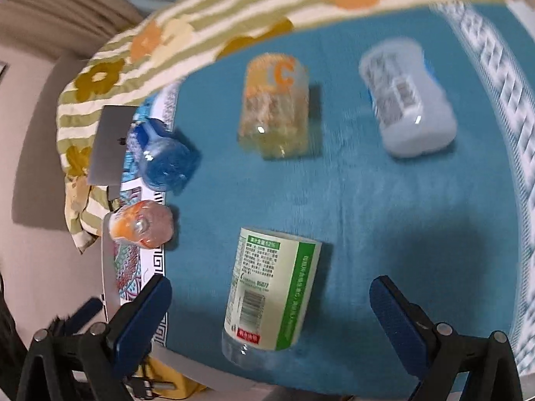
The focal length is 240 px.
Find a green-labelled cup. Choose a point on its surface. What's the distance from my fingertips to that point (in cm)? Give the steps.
Where the fingertips would meet: at (270, 276), depth: about 12.9 cm
Green-labelled cup: at (272, 297), depth: about 14.7 cm
Ahead = object depth - fingertip depth = 14.7 - 12.9 = 1.8 cm
Right of the fingertips: about 0.1 cm
Down from the fingertips: about 2.0 cm
Distance = sqrt(ahead^2 + right^2 + down^2) = sqrt(1.8^2 + 0.1^2 + 2.0^2) = 2.7 cm
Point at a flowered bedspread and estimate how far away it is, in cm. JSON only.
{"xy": [175, 36], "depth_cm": 67.3}
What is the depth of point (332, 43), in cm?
20.8
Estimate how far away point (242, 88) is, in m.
0.257
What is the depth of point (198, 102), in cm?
29.1
